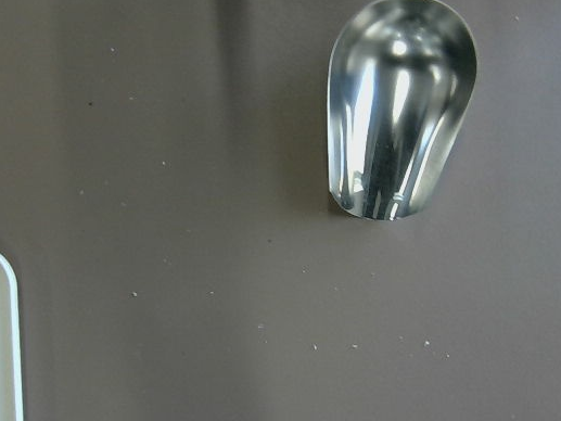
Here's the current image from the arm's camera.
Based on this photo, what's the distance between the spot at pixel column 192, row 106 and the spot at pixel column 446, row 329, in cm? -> Approximately 24.6 centimetres
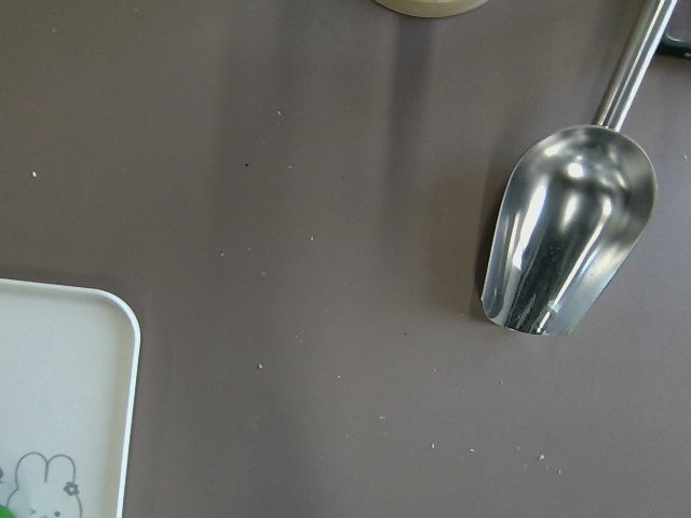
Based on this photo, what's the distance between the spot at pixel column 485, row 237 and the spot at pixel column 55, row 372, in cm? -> Approximately 32.0 centimetres
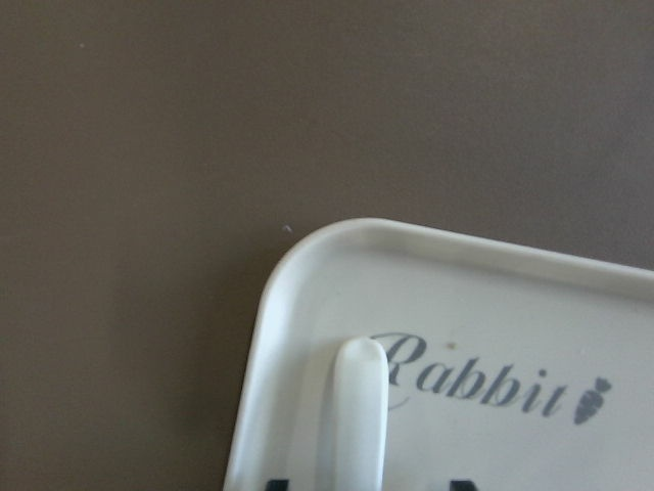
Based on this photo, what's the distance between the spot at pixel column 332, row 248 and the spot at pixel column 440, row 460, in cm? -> Approximately 8.0 centimetres
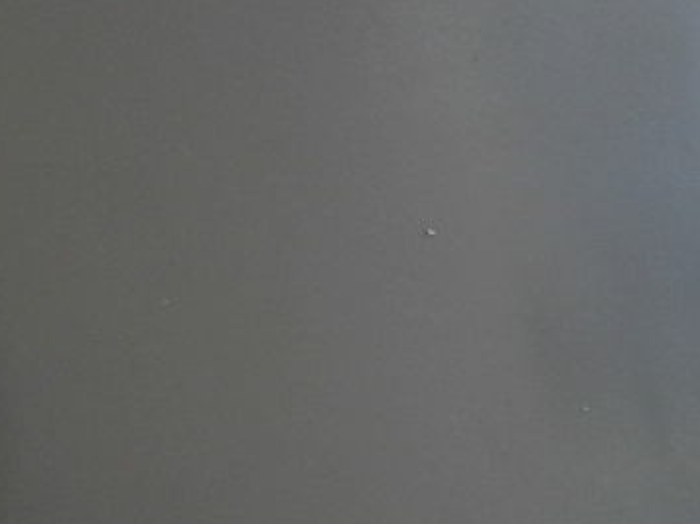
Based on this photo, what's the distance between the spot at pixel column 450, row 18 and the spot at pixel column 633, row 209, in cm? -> Approximately 11.2 centimetres
